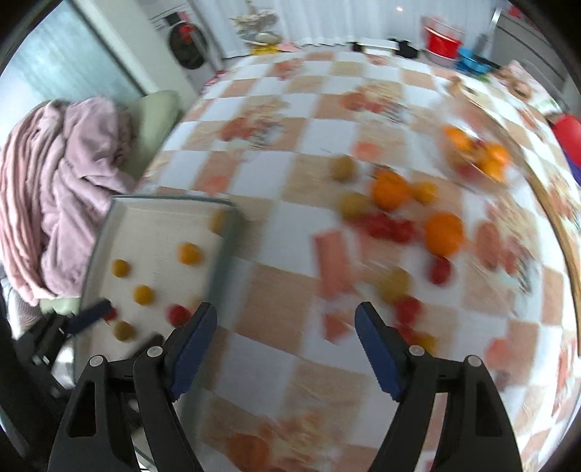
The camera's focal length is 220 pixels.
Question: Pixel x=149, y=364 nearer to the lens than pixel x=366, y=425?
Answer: Yep.

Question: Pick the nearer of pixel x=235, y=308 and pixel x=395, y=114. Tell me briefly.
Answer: Pixel x=235, y=308 is closest.

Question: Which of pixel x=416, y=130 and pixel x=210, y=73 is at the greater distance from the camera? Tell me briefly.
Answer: That's pixel x=210, y=73.

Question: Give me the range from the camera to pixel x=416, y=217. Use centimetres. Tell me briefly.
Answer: Somewhere near 17.9 cm.

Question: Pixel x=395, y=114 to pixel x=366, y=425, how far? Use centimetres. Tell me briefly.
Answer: About 34.3 cm, straight-line.

